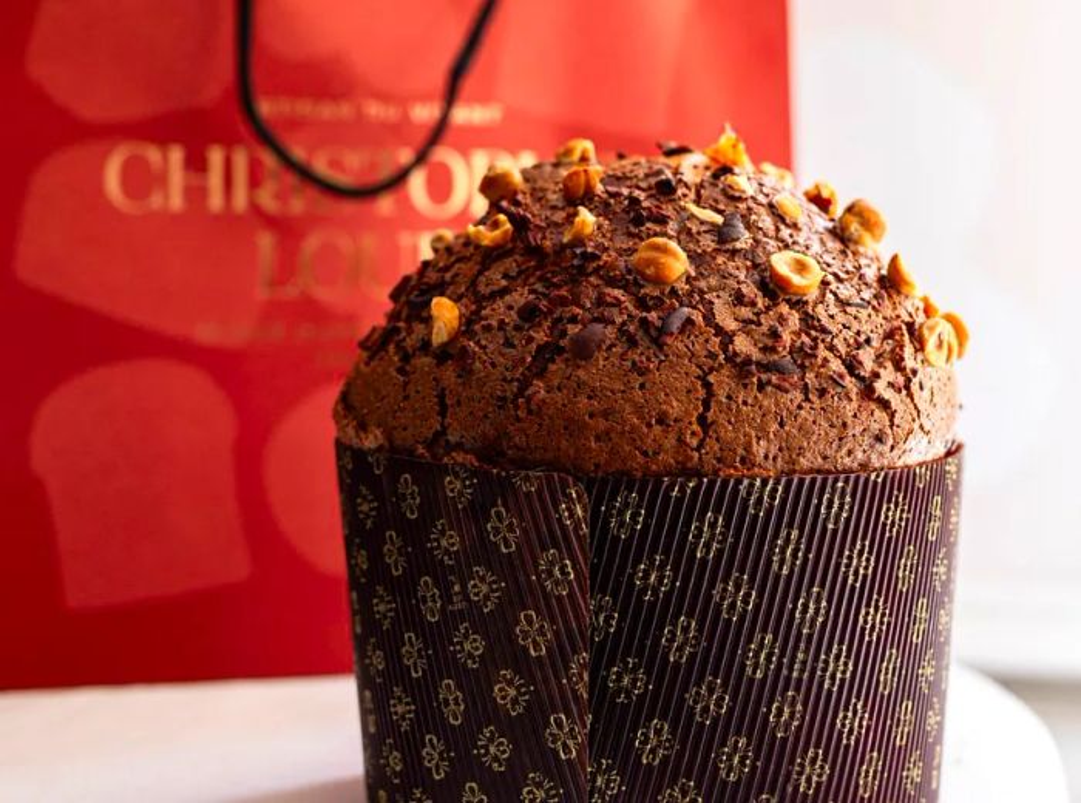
### What's the camera depth reading for the cracked cake crust? Answer in a sentence.
Along the camera's viewing axis, the cracked cake crust is 22 in out.

### depth of the dark brown paper case
Answer in a sentence.
Relative to the camera, the dark brown paper case sits at a depth of 22 in.

### How far does the cracked cake crust extend at its longest? Answer in a sentence.
The physical length of the cracked cake crust comes to roughly 6 in.

